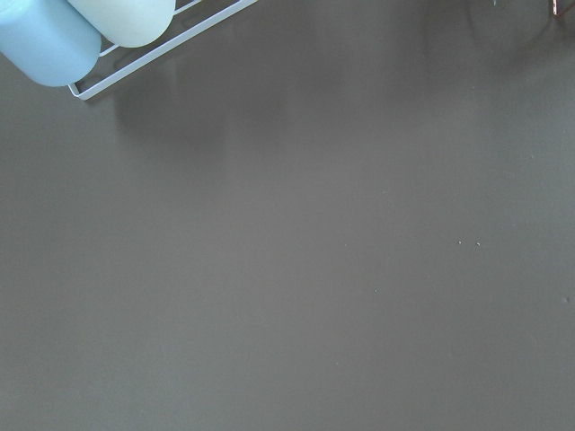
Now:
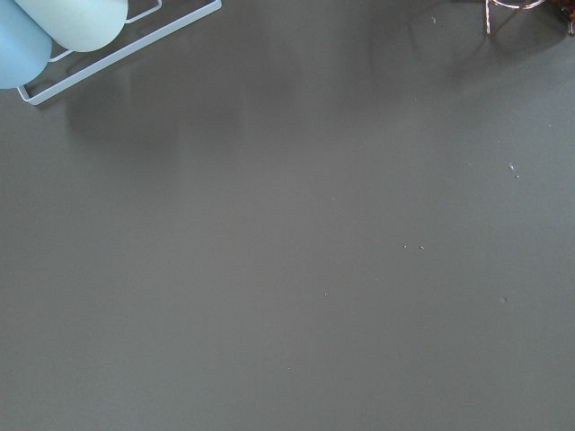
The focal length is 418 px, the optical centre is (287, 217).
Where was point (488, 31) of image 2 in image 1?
[554, 12]
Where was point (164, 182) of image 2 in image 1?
[211, 177]
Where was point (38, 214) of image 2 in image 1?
[89, 208]
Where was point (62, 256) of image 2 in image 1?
[113, 249]
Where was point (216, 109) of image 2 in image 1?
[263, 102]
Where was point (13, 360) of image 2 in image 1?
[69, 349]
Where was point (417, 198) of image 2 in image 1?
[473, 193]
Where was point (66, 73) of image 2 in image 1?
[114, 67]
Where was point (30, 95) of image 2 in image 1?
[79, 91]
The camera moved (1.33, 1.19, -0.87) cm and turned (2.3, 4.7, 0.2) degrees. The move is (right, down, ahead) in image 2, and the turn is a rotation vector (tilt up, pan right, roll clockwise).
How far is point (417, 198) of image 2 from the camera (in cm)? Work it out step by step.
In image 1: (473, 193)
Lens distortion: small
Without the rotation = (473, 193) rotated by (-2.3, -4.7, -0.2) degrees = (433, 210)
Disparity in x = 433 − 417 = 16 px
Pixels from centre = 433 − 287 = 146 px
Depth = (focal length × move right − pixels from centre × move ahead) ÷ disparity = (418 × 1.33 − 146 × (-0.87)) ÷ 16 = (555.94 − (-127.02)) ÷ 16 = 682.96 ÷ 16 = 42.7 cm
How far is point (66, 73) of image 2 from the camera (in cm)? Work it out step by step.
In image 1: (114, 67)
Lens distortion: small
Without the rotation = (114, 67) rotated by (-2.3, -4.7, -0.2) degrees = (75, 81)
Disparity in x = 75 − 66 = 9 px, too small to triangulate
Depth ≈ 43.5 cm
